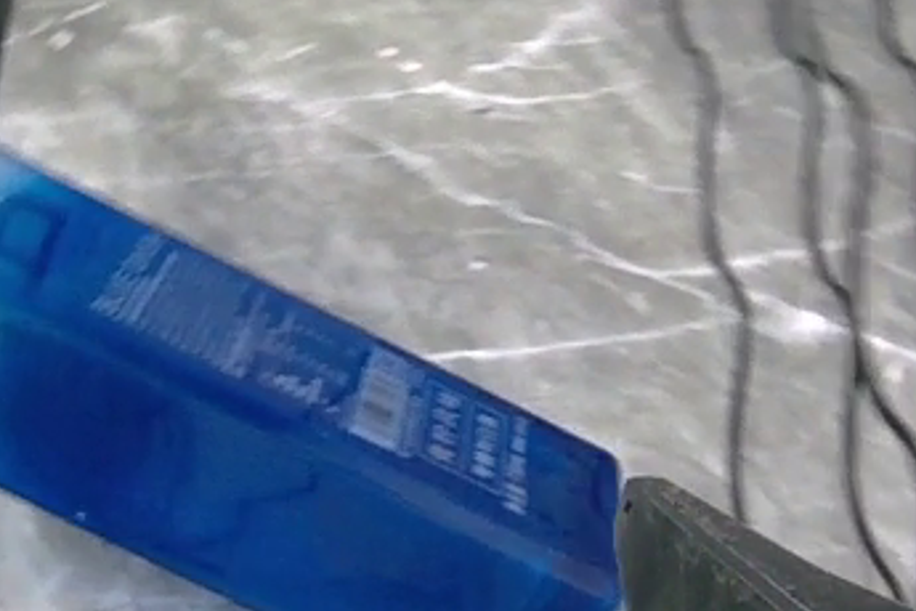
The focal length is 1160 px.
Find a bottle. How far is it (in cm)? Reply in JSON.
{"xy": [67, 351], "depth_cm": 25.8}
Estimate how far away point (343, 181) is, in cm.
40.5
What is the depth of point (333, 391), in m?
0.27
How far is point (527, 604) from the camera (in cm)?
27.4
